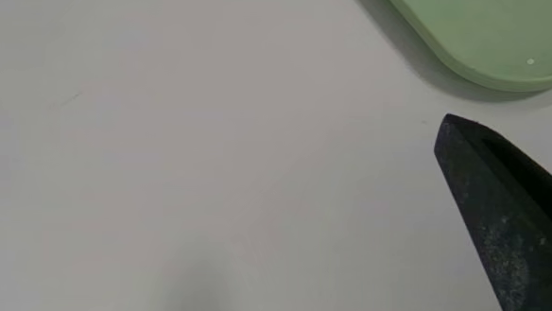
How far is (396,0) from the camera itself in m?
0.279

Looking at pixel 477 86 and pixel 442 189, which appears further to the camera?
pixel 477 86

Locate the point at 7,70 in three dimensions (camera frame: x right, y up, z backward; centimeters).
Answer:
(-12.7, 4.0, -27.1)

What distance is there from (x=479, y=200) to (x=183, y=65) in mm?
180

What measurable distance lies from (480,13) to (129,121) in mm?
159

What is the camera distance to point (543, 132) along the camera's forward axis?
25.9 centimetres

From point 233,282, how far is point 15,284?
0.085 meters

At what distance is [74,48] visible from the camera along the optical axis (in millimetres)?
278

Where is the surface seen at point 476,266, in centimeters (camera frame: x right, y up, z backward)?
(6.9, -3.9, -23.2)

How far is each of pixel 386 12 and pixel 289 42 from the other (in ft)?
0.149

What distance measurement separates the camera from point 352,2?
29.0 cm

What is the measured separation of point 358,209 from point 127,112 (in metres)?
0.105

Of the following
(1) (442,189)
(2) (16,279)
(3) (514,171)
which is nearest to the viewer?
(3) (514,171)

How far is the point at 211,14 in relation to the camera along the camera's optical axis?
287mm

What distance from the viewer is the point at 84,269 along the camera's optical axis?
227 mm

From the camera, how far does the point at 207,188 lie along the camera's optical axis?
0.803 ft

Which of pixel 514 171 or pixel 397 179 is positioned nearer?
pixel 514 171

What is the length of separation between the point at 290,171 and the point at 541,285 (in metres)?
0.154

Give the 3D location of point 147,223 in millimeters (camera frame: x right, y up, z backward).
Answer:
(-51, -27, -237)

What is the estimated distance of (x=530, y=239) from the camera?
3.96 inches

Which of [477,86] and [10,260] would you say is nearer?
[10,260]

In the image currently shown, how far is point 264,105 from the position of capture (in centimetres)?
26.4

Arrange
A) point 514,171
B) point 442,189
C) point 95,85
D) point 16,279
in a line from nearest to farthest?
point 514,171
point 16,279
point 442,189
point 95,85
